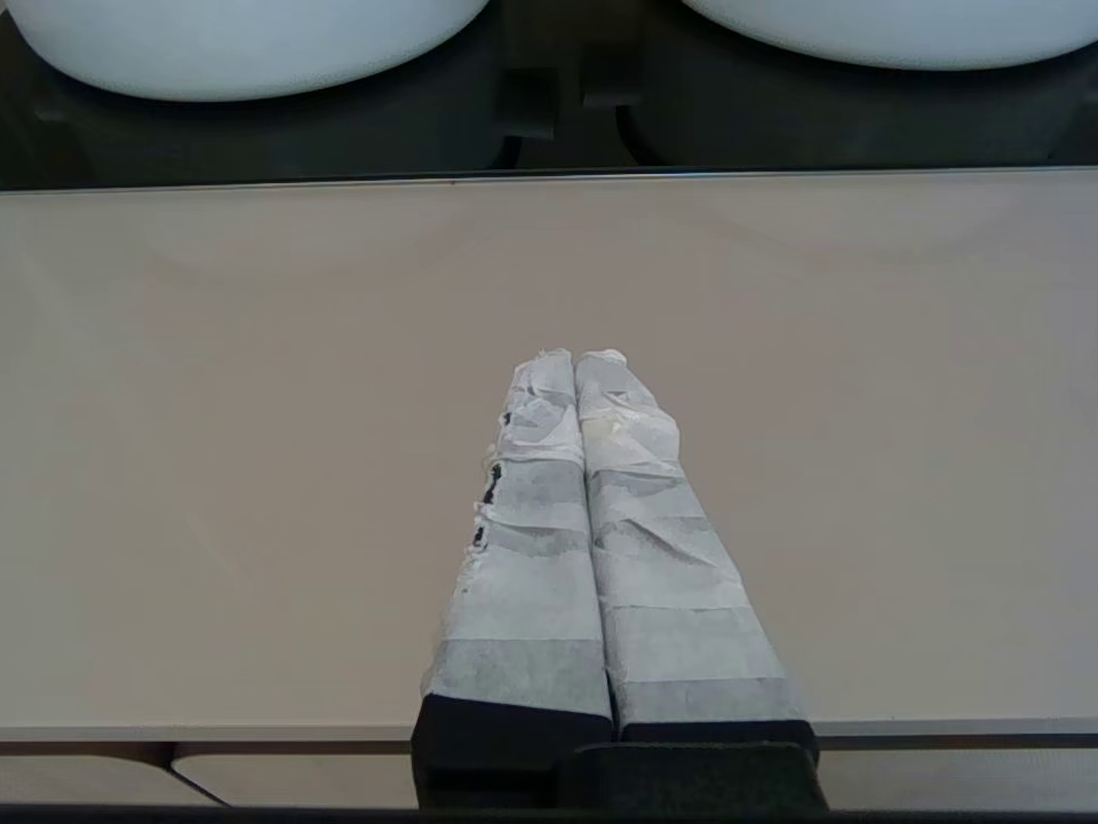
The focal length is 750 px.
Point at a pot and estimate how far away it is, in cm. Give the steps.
Pixel: (167, 49)
Edge pixels: (34, 50), (428, 50)
Apparent size = 428 - 34 = 394 px
Physical size ~ 22.6 cm
Depth = focal length * physical size / apparent size = 750 * 22.6 / 394 = 43.0 cm
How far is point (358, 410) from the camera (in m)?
0.284
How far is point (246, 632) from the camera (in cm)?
23.0
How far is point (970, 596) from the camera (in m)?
0.236
